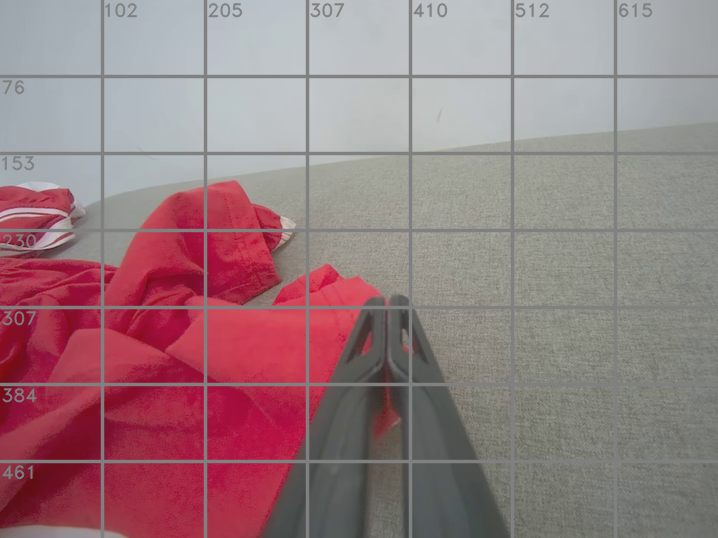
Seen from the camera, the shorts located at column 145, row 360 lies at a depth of 17 cm.
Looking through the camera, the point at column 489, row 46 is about 49 cm away.
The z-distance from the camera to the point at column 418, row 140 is 59 cm.
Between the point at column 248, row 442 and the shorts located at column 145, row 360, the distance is 6 cm.
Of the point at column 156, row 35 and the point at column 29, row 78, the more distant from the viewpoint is the point at column 29, row 78.
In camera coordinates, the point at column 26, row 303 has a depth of 23 cm.
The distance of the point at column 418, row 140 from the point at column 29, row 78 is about 77 cm.
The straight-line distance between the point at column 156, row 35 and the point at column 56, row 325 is 60 cm.
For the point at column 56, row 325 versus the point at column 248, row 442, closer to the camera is the point at column 248, row 442.
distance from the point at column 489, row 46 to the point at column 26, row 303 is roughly 56 cm
